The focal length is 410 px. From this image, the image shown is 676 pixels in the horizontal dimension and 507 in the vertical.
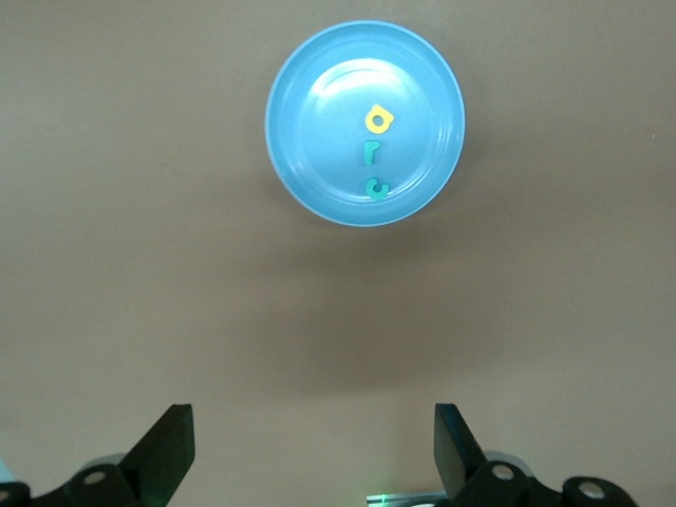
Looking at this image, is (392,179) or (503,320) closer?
(392,179)

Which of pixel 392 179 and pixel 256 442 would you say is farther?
pixel 256 442

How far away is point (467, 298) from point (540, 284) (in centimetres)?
8.6

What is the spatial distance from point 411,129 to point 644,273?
12.60 inches

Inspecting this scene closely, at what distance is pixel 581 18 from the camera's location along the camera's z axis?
0.379m

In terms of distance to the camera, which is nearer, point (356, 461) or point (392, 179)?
point (392, 179)

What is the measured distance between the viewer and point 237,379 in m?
0.566

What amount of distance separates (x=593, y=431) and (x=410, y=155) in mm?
461

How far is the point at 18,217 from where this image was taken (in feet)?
1.618

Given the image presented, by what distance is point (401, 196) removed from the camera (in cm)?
44.2

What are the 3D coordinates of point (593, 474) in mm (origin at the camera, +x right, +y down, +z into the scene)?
(366, 315, 590)

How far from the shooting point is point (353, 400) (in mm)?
567

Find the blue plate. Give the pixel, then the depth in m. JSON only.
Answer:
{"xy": [318, 127], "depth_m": 0.426}

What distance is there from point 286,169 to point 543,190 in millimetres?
277

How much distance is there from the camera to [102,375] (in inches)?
22.83

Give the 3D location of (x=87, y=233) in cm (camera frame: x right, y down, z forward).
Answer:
(-31.0, -2.9, 49.6)

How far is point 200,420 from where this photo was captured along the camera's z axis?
1.971ft

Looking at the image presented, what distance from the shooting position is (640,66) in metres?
0.390
